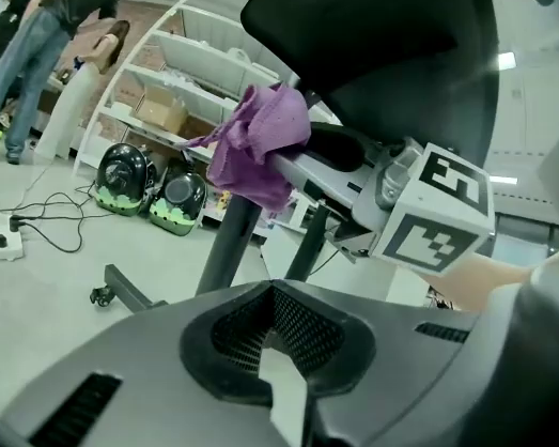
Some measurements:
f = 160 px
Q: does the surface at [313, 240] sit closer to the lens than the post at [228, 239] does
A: no
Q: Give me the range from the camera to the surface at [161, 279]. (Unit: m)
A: 0.509 m
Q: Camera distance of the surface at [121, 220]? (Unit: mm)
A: 670 mm
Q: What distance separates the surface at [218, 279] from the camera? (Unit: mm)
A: 228 mm
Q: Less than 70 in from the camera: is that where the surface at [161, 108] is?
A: yes
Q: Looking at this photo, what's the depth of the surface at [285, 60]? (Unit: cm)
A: 16.2 cm
